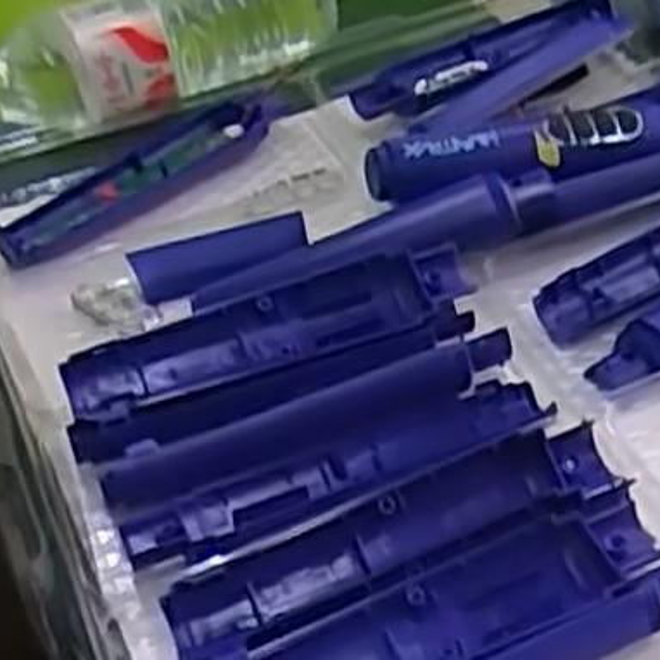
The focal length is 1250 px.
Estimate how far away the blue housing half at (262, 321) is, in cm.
51.8
